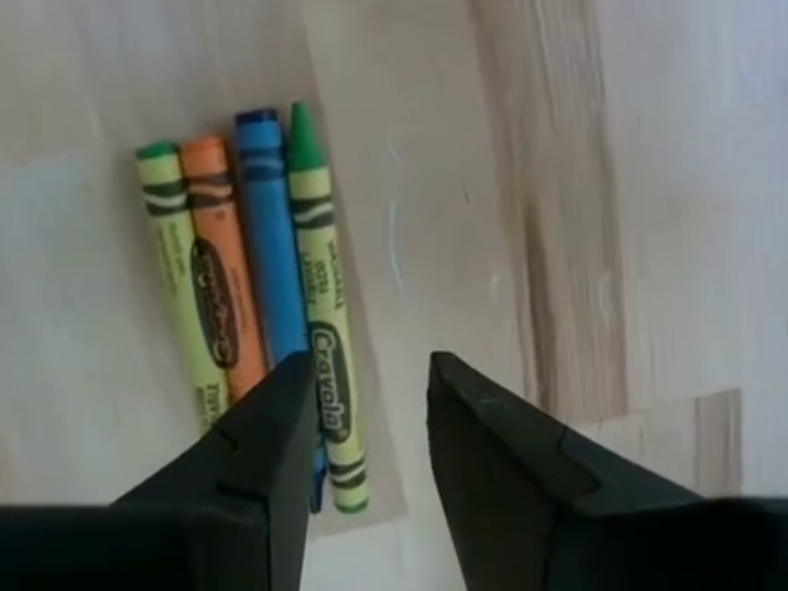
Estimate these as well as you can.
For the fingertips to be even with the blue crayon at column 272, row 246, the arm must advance 1.7 cm.
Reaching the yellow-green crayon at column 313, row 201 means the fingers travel 1.3 cm to the left, 3.1 cm up and 1.9 cm forward.
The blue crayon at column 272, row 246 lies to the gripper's left.
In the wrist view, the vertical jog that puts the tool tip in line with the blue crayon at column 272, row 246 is 2.2 cm up.
